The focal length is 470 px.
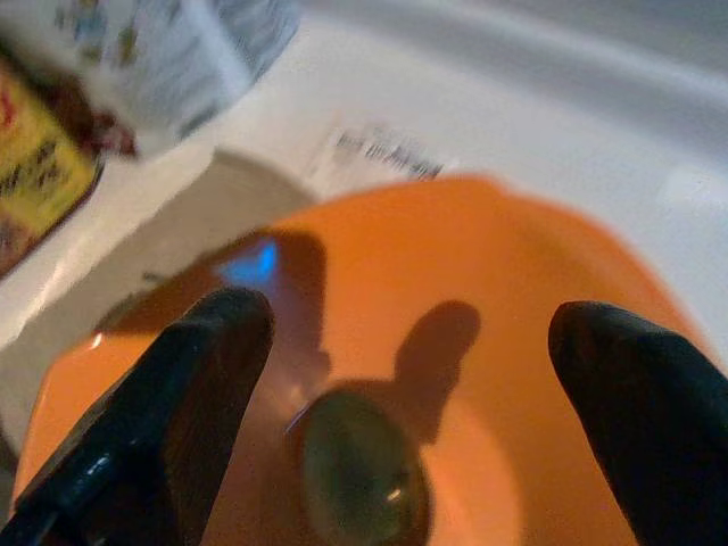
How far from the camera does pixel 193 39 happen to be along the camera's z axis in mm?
217

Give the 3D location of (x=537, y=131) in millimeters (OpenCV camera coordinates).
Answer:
(93, -77, 254)

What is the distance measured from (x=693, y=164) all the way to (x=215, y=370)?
0.240 metres

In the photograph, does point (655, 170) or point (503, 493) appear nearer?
point (503, 493)

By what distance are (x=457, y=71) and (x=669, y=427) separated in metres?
0.244

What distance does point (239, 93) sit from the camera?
0.826ft

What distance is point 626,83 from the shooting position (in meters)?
0.218

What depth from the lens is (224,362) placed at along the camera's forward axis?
0.075m

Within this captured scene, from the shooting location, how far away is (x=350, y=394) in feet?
0.596

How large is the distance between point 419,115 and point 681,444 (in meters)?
0.243

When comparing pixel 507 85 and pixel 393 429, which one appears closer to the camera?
pixel 393 429

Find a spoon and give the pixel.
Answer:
(357, 485)

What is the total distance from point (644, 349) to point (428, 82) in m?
0.247

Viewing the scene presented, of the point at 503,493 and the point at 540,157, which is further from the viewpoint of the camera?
the point at 540,157

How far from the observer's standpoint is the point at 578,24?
211 mm

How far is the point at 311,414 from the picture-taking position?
182 mm

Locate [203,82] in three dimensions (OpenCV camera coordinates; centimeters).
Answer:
(-8.2, -9.5, 23.1)

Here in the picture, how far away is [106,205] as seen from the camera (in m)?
0.243
